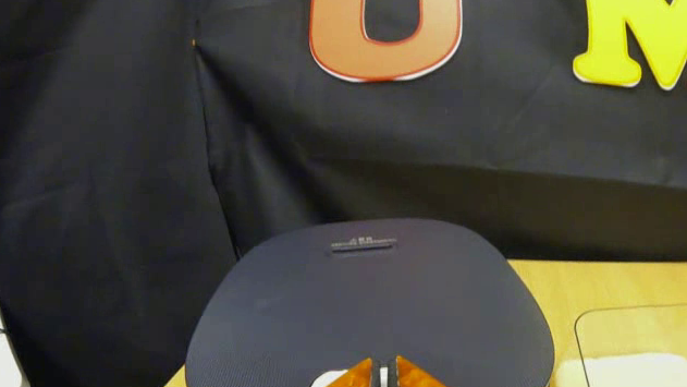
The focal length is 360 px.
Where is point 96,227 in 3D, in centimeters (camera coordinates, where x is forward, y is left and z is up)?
(55.3, 49.7, -5.9)

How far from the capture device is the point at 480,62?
419 mm

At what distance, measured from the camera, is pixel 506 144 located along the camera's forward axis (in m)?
0.436

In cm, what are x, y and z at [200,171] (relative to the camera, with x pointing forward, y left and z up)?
(67.2, 29.6, 5.6)

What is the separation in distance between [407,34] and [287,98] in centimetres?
22.9

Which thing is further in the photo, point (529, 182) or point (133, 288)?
point (133, 288)

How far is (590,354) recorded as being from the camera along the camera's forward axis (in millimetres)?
272

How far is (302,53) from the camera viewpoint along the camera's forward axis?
532 millimetres

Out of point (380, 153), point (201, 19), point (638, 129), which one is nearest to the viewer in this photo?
point (638, 129)

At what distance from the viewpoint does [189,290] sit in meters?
0.689

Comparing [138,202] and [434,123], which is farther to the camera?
[138,202]

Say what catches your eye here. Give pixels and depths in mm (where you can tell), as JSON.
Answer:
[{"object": "pale button", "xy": [326, 381]}, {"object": "rice container", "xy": [642, 374], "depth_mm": 189}]

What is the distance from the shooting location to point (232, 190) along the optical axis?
27.75 inches

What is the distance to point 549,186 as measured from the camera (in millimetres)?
428

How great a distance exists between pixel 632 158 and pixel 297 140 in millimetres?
528

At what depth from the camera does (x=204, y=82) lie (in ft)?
2.088

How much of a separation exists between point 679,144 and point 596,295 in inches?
11.14

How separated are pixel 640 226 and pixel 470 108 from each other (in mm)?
342
